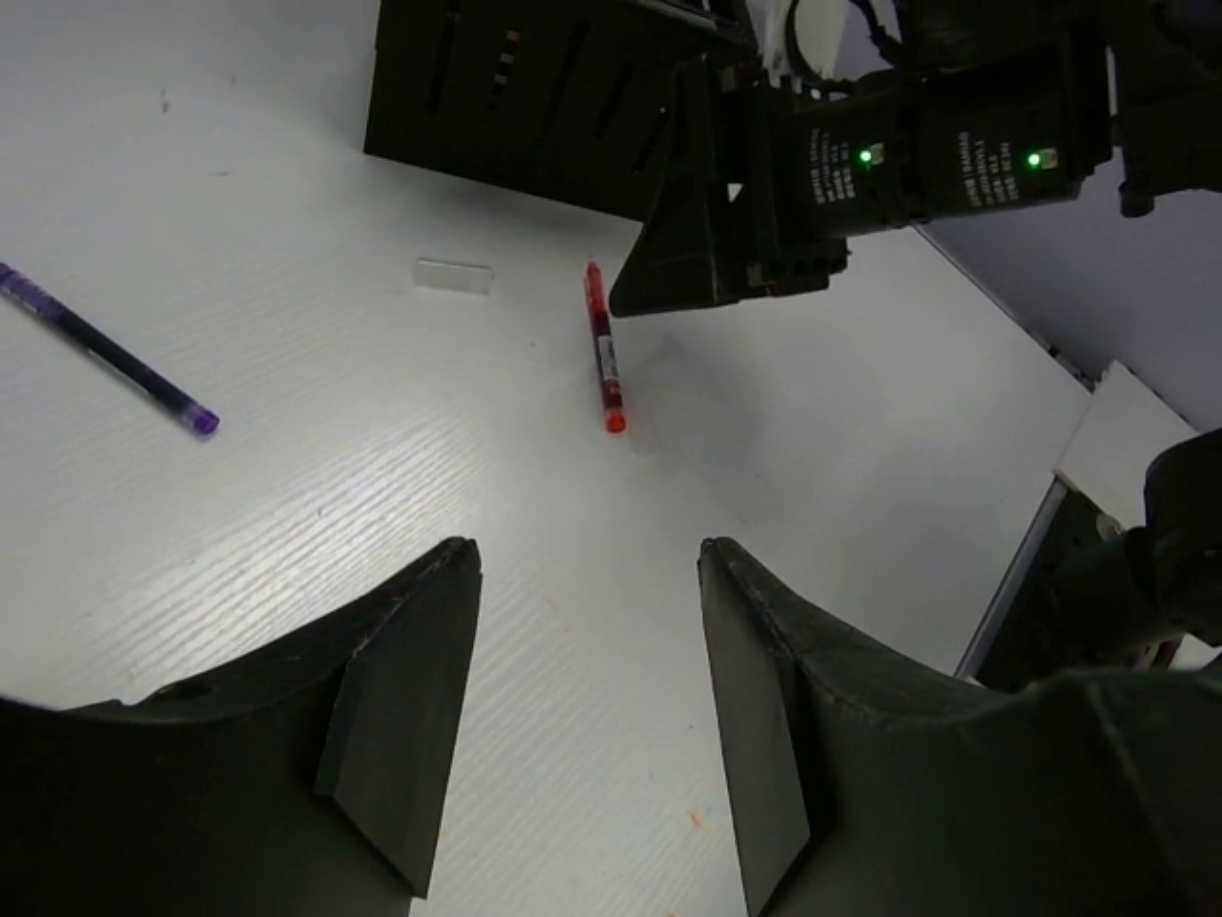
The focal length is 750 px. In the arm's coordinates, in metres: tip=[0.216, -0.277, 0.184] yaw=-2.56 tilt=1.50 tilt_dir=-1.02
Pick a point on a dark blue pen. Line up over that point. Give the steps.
Dark blue pen: pixel (20, 287)
Going straight down, the gripper lands at: (435, 754)
Error right in the image ≈ -0.195 m
Error up in the image ≈ 0.163 m
Image right, in the arm's axes = (cos(yaw), sin(yaw)) = (cos(-2.56), sin(-2.56)) = (-0.836, -0.549)
Image up, in the arm's axes = (-sin(yaw), cos(yaw)) = (0.549, -0.836)
Move = error right · image right + error up · image up = -0.195 · (-0.836, -0.549) + 0.163 · (0.549, -0.836) = (0.253, -0.029) m
New position = tip + move = (0.216, -0.277) + (0.253, -0.029) = (0.469, -0.306) m
Length of the move = √(0.253² + (-0.029)²) = 0.255 m
Lined up before the move (within 0.02 m)? 0.255 ≥ 0.02, so no
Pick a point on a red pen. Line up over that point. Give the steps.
Red pen: pixel (604, 371)
Going straight down, the gripper lands at: (435, 754)
Error right in the image ≈ 0.062 m
Error up in the image ≈ 0.201 m
Image right, in the arm's axes = (cos(yaw), sin(yaw)) = (cos(-2.56), sin(-2.56)) = (-0.836, -0.549)
Image up, in the arm's axes = (-sin(yaw), cos(yaw)) = (0.549, -0.836)
Move = error right · image right + error up · image up = 0.062 · (-0.836, -0.549) + 0.201 · (0.549, -0.836) = (0.059, -0.202) m
New position = tip + move = (0.216, -0.277) + (0.059, -0.202) = (0.275, -0.479) m
Length of the move = √(0.059² + (-0.202)²) = 0.210 m
Lined up before the move (within 0.02 m)? 0.210 ≥ 0.02, so no
